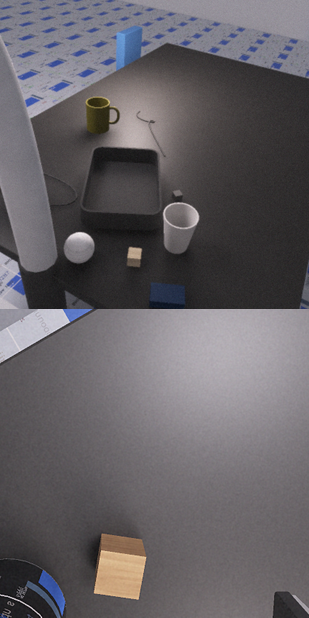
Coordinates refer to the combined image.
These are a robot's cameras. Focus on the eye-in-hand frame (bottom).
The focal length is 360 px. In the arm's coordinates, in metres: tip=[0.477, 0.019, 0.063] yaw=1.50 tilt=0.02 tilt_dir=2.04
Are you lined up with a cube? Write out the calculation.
Cube: pixel (119, 566)
Spot straight below the gripper: (109, 506)
Gap right in the picture ≈ 0.006 m
Gap up in the picture ≈ -0.028 m
Picture right, in the arm's axes = (cos(yaw), sin(yaw)) = (cos(1.50), sin(1.50)) = (0.071, 0.997)
Picture up, in the arm's axes = (-sin(yaw), cos(yaw)) = (-0.997, 0.071)
Move = gap right × picture right + gap up × picture up = 0.006 × (0.071, 0.997) + (-0.028) × (-0.997, 0.071) = (0.028, 0.004) m
New position = tip + move = (0.477, 0.019) + (0.028, 0.004) = (0.505, 0.023) m
Distance to move = √(0.028² + 0.004²) = 0.028 m
Lined up (within 0.02 m)? 0.028 ≥ 0.02, so no
